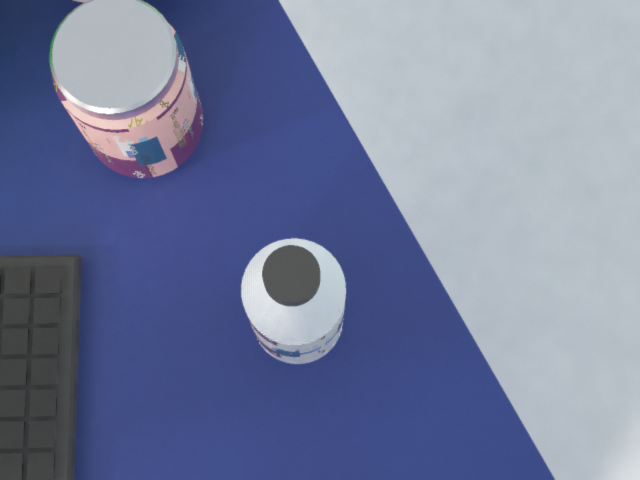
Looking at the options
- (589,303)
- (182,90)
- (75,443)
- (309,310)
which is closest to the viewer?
(309,310)

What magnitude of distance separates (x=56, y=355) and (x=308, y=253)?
0.673 ft

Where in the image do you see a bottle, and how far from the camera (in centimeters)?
[295, 300], 56.2 centimeters

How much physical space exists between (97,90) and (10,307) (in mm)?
162

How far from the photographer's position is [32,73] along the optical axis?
0.74 m

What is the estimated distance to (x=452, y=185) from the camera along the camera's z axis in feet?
4.60

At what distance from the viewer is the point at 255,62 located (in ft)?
2.44

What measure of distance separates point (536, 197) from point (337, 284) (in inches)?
33.33

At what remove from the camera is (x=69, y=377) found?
67.9cm

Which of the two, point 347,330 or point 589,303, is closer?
point 347,330

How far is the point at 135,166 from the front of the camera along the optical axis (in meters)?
0.69

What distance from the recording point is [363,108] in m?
1.43

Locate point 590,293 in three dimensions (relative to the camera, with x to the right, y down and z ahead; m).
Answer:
(0.336, 0.066, 1.369)

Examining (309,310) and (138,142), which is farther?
(138,142)

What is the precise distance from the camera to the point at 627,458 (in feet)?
4.34

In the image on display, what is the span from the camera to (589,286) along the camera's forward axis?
1.37 meters

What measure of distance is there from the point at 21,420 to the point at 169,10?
289 mm

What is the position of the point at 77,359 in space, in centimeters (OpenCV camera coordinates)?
(-15.2, 7.5, 69.1)
